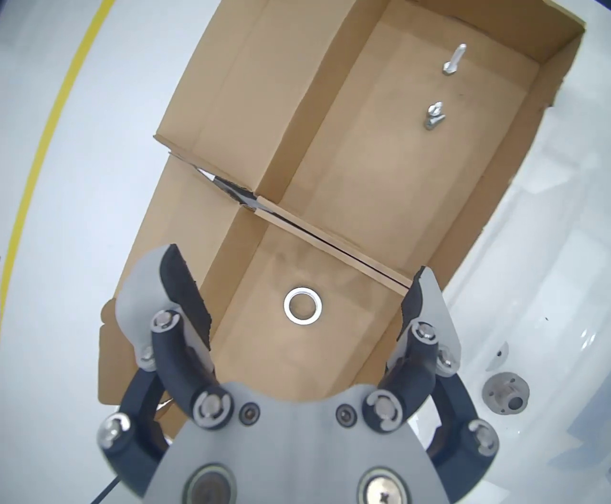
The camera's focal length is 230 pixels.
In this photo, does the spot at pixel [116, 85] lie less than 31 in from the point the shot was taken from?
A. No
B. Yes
A
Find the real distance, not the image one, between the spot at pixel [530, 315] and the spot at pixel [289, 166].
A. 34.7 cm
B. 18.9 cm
A
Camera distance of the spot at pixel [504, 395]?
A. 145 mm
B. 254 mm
B
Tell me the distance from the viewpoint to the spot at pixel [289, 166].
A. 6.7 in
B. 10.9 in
B
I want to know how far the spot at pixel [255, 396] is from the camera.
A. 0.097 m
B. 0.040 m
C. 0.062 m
C
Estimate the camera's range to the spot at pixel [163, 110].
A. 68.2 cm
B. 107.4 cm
B
